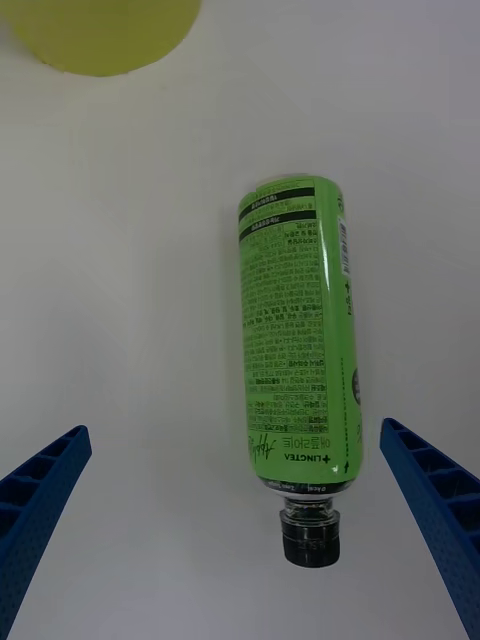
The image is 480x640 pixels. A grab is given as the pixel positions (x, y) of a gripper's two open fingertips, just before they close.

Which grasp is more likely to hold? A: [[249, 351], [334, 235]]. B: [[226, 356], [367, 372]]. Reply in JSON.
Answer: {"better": "B", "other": "too_narrow"}

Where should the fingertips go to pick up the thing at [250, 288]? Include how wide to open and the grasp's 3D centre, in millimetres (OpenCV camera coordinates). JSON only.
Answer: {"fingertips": [[224, 371], [369, 365]], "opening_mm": 83, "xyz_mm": [34, 26, 224]}

